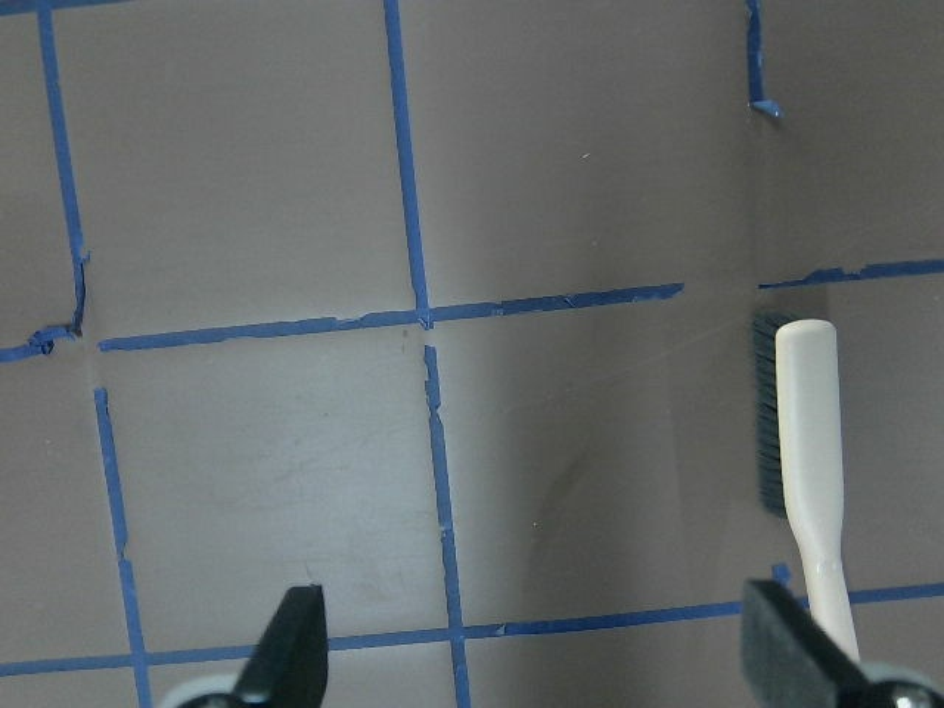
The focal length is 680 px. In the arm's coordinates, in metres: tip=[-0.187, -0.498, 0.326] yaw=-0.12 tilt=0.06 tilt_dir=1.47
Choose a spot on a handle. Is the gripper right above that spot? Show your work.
Handle: pixel (807, 369)
Going straight down, the gripper lands at: (498, 411)
Error right in the image: about 0.198 m
Error up in the image: about 0.031 m
Image right, in the arm's axes = (cos(yaw), sin(yaw)) = (cos(-0.12), sin(-0.12)) = (0.993, -0.120)
Image up, in the arm's axes = (-sin(yaw), cos(yaw)) = (0.120, 0.993)
Move = error right * image right + error up * image up = 0.198 * (0.993, -0.120) + 0.031 * (0.120, 0.993) = (0.200, 0.007) m
Goal = tip + move = (-0.187, -0.498) + (0.200, 0.007) = (0.013, -0.491) m
Distance to move = sqrt(0.200^2 + 0.007^2) = 0.200 m
Lined up (within 0.02 m)? 0.200 >= 0.02, so no
